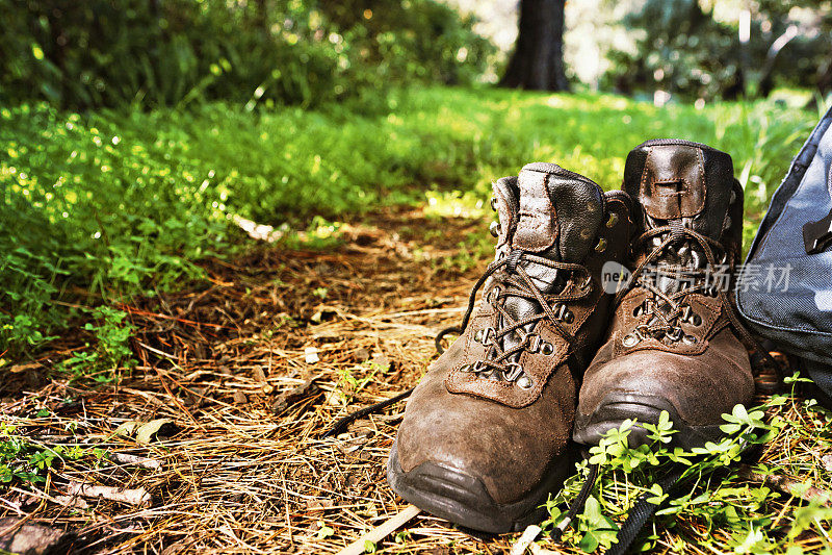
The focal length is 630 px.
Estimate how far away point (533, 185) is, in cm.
47.1
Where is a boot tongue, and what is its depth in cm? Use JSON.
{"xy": [551, 229], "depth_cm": 47.2}
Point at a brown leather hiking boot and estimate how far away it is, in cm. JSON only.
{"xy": [515, 357], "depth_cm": 46.1}
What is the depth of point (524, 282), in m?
0.486
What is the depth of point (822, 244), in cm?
46.9
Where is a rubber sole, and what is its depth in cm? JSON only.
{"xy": [470, 496], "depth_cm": 38.6}
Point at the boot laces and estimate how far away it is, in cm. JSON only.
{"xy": [677, 300], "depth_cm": 50.0}
